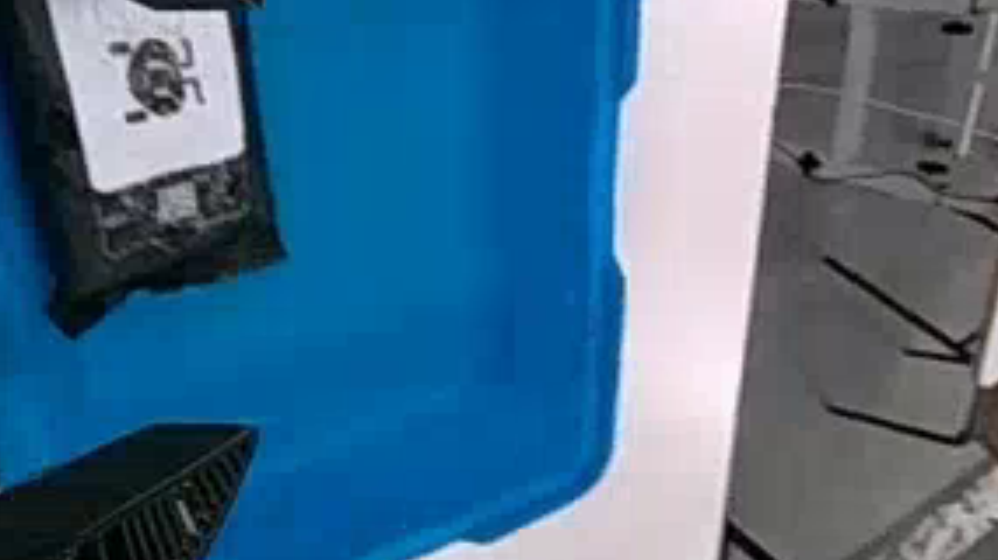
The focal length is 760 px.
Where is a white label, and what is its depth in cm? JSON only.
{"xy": [148, 57], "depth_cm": 23.9}
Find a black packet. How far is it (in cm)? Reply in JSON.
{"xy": [169, 229], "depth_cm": 25.8}
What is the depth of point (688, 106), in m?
0.437
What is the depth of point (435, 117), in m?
0.346
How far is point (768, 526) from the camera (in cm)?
224.1
